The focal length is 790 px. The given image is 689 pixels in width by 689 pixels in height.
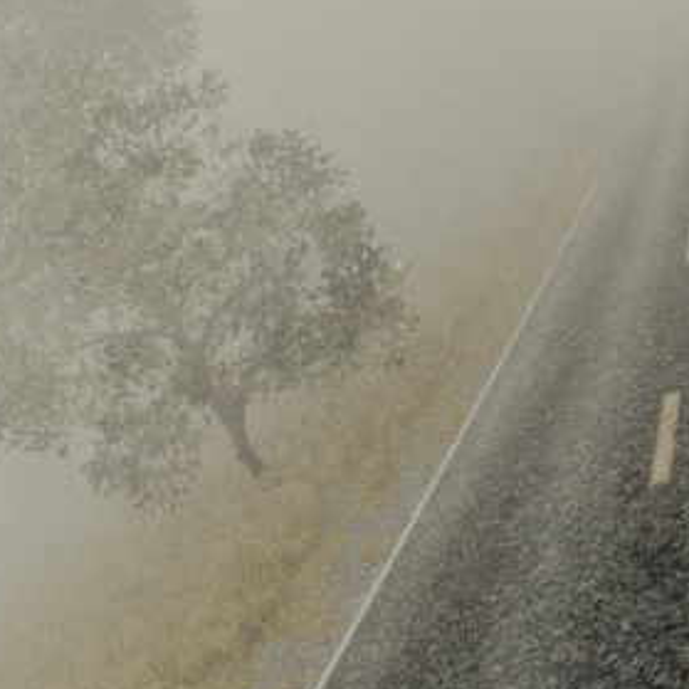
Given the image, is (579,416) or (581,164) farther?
(581,164)

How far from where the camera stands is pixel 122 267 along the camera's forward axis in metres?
13.1

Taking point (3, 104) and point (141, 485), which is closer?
point (3, 104)

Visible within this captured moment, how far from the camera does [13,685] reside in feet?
54.3

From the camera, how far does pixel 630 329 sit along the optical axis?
36.0 feet

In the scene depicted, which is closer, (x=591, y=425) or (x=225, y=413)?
(x=591, y=425)

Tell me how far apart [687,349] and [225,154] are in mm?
11091

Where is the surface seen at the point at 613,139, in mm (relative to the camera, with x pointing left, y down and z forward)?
(-10388, -8136, 31144)

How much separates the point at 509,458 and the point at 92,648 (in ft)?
27.9

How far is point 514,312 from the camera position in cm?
1732

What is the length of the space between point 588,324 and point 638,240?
3.33 metres

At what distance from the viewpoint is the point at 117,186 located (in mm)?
12100

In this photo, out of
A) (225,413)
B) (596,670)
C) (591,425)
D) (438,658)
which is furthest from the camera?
(225,413)

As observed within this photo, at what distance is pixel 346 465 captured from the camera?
14062mm

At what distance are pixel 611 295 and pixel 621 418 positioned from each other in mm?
4678

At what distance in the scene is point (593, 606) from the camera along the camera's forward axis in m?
6.29

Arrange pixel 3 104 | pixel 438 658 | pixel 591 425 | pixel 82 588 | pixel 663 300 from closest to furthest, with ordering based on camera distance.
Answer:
pixel 438 658 < pixel 591 425 < pixel 663 300 < pixel 3 104 < pixel 82 588

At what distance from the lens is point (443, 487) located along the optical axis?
10.7 m

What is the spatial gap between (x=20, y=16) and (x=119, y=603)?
1272 cm

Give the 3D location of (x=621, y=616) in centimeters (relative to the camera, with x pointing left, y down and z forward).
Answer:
(-192, 188, 598)

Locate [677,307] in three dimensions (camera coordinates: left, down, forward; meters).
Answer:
(-4.23, -0.54, 10.54)

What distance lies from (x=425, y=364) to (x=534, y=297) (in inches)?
104
